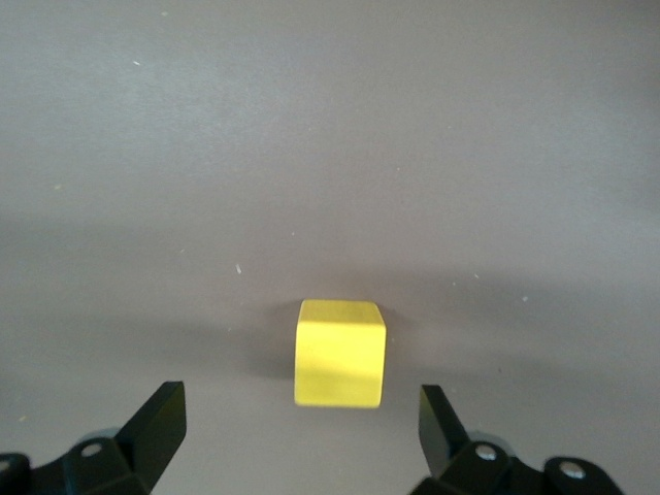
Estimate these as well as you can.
depth from camera for the point at (x=634, y=229)
Report lengths in centimeters. Reply in plain English.
25.8cm.

Kindly provide the distance between the point at (x=387, y=116) and the point at (x=641, y=51). Report lengths in centimeters. Reply in plain English.
The distance is about 15.9cm.

Which has the larger distance to the camera, the point at (x=15, y=195) or the point at (x=182, y=390)? Reply in plain English.
The point at (x=15, y=195), by depth.

camera to the point at (x=262, y=101) distance pls
Report lengths in centimeters. Reply in plain English.
The point at (x=262, y=101) sits about 25.0cm away.

Compute the depth of the point at (x=387, y=116) in camera coordinates. Report lengths in centimeters. Reply in plain English.
It's about 25.0cm away.

the depth at the point at (x=641, y=51), in centimeters? Reply in plain English.
It's roughly 24.1cm from the lens.

From where this photo was taken, how far away is the point at (x=286, y=446), in centimeters? Reply in plain English.
I'd estimate 28.7cm.

